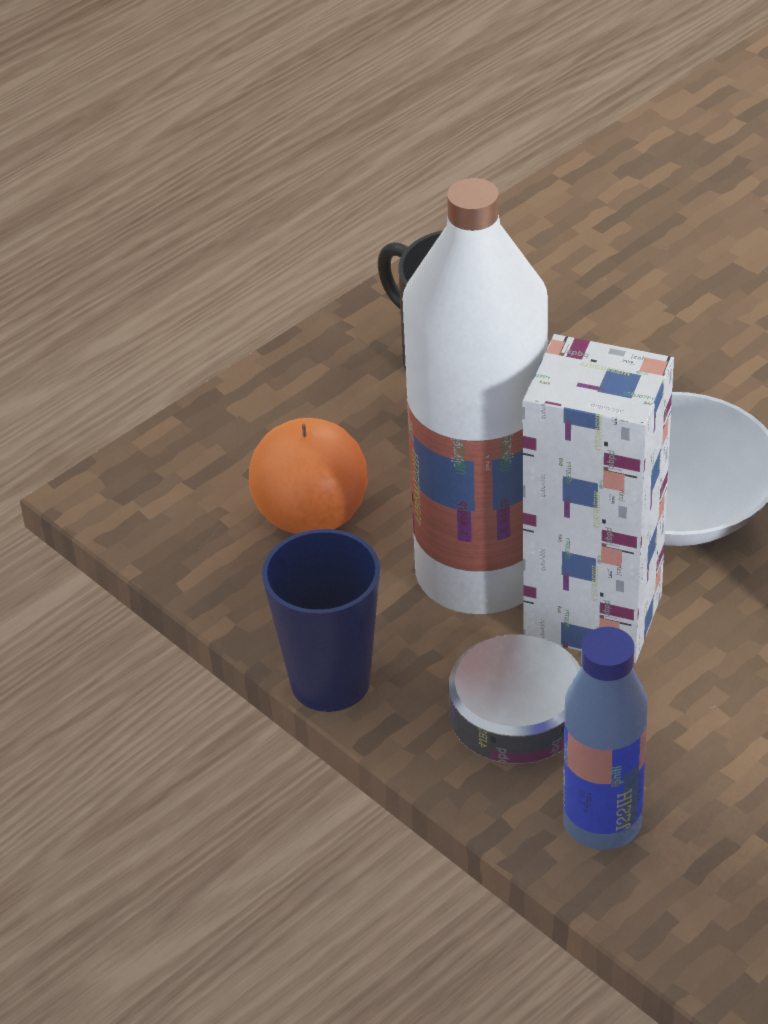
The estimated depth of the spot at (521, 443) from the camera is 1.56 m.
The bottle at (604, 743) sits 1.44 m from the camera.
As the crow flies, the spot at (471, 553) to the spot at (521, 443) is 0.09 m.
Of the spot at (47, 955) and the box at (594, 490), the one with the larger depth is the spot at (47, 955).
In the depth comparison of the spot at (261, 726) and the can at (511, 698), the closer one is the can at (511, 698).
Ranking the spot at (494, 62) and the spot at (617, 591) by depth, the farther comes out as the spot at (494, 62).
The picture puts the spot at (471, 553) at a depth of 1.61 m.
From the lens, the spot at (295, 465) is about 1.66 m away.
